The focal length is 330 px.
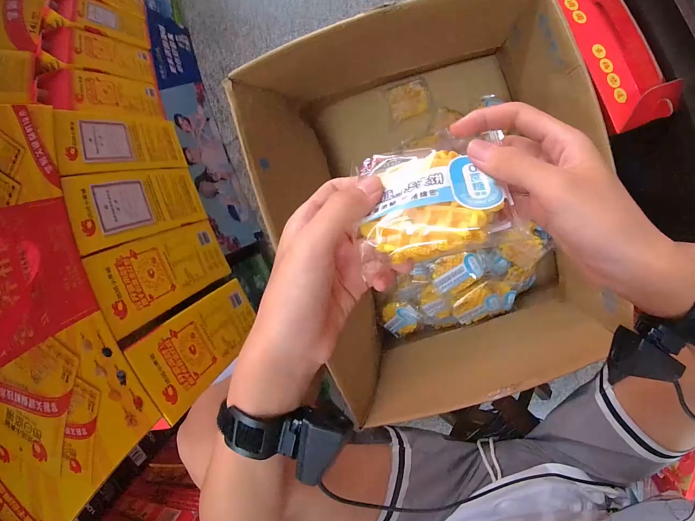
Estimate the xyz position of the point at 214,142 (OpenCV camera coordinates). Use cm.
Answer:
(-32.9, -26.9, 70.9)

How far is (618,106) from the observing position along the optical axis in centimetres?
29.2

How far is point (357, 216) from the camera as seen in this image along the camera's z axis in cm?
19.0

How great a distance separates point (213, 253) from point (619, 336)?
594mm

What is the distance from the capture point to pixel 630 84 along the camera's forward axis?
0.894ft

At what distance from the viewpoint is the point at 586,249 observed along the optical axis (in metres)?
0.141

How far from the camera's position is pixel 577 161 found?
0.147 meters

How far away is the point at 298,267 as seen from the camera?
7.17 inches

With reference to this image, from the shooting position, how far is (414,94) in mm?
584

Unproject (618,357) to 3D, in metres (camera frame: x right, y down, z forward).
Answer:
(0.177, 0.070, 0.160)

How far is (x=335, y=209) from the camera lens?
0.596 feet

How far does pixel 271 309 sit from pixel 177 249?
1.205 ft

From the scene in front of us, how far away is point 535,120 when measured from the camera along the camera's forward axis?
0.547 ft

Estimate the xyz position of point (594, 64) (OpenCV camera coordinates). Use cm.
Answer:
(31.2, -26.7, 28.7)
